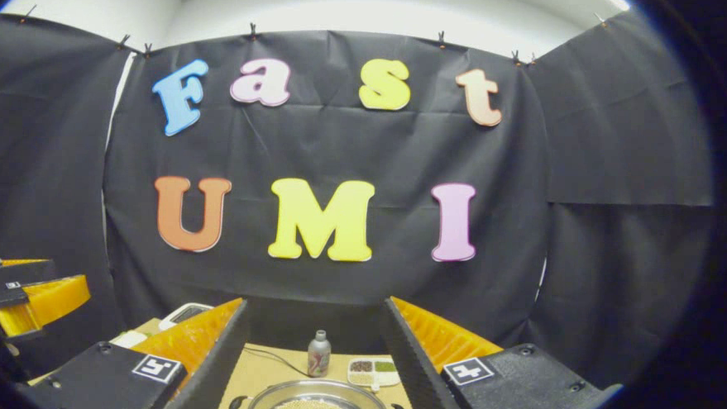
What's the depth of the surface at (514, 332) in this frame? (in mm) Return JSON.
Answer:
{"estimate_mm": 924}
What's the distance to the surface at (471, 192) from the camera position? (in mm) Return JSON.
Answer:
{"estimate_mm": 971}
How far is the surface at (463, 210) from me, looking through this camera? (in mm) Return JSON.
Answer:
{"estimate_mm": 964}
